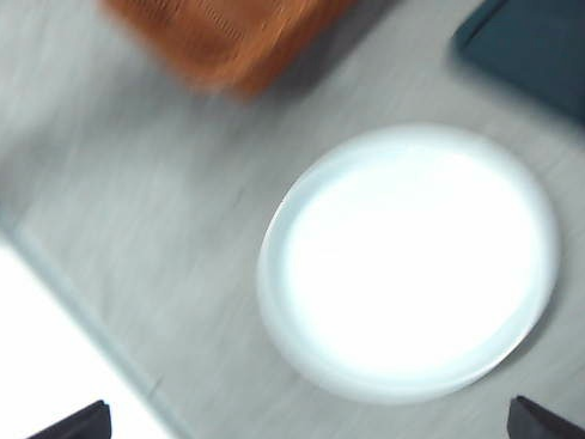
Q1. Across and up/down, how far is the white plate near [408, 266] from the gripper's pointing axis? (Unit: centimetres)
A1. Move the gripper 6.5 cm to the right and 4.5 cm down.

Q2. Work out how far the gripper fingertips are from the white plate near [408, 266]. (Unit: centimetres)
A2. Around 24.7 cm to the white plate near [408, 266].

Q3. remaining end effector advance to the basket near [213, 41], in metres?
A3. The basket near [213, 41] is 0.417 m ahead.

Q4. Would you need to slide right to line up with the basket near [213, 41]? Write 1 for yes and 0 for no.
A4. 0

